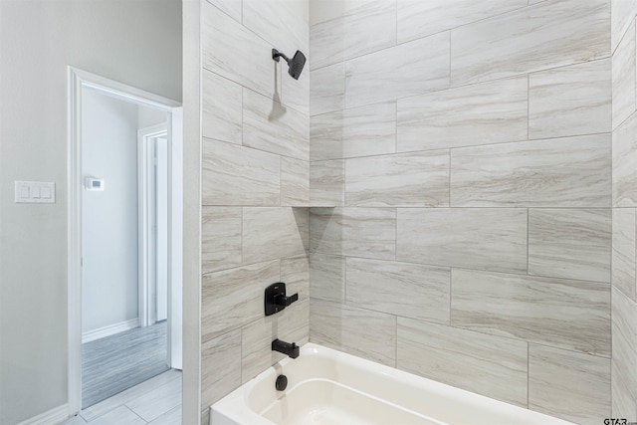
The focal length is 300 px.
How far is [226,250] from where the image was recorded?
1.23 meters

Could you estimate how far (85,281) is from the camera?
2920mm

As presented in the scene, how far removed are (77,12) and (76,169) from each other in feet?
3.21

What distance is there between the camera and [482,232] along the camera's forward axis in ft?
4.09

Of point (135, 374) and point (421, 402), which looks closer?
point (421, 402)

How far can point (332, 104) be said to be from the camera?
1.63 meters

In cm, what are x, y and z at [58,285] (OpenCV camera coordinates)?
(-157, 44, 184)

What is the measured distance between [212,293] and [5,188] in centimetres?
142

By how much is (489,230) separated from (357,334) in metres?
0.81

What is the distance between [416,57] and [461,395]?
1.49 metres

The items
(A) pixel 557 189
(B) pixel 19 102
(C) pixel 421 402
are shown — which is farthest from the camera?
(B) pixel 19 102

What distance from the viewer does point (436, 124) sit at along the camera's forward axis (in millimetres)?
1349

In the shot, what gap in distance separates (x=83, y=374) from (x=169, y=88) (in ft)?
7.64

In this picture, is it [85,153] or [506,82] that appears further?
[85,153]

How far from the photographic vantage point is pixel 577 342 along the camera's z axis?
3.55ft

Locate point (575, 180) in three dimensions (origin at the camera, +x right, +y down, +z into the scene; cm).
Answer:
(91, -11, 108)

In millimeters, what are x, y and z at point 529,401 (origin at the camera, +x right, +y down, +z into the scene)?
(805, 723, 1165)

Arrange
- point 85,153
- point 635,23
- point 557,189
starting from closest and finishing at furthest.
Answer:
point 635,23
point 557,189
point 85,153

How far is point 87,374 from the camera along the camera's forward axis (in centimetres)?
234

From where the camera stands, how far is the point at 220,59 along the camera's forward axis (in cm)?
121

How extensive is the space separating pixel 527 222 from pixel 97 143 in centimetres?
357

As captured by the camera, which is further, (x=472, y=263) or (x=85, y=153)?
(x=85, y=153)

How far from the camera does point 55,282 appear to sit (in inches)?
71.9
